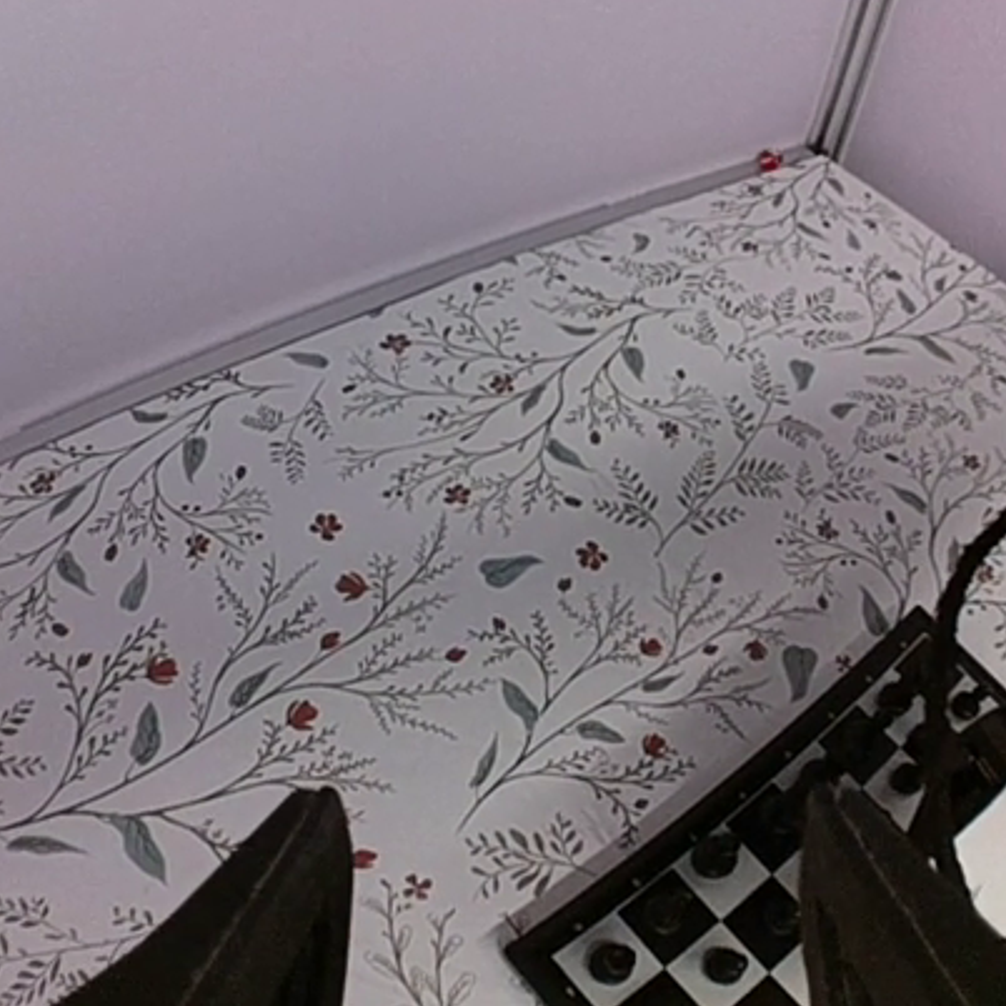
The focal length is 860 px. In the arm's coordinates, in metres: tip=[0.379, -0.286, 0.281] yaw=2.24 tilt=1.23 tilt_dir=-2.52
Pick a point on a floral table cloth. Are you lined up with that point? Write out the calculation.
Floral table cloth: at (489, 561)
Going straight down, the gripper lands at: (475, 999)
Offset right in the image: about -0.006 m
Offset up in the image: about 0.219 m
Image right, in the arm's axes = (cos(yaw), sin(yaw)) = (cos(2.24), sin(2.24)) = (-0.620, 0.784)
Image up, in the arm's axes = (-sin(yaw), cos(yaw)) = (-0.784, -0.620)
Move = offset right * image right + offset up * image up = -0.006 * (-0.620, 0.784) + 0.219 * (-0.784, -0.620) = (-0.168, -0.140) m
New position = tip + move = (0.379, -0.286) + (-0.168, -0.140) = (0.211, -0.426) m
Distance to move = sqrt((-0.168)^2 + (-0.140)^2) = 0.219 m
Lined up (within 0.02 m)? 0.219 >= 0.02, so no
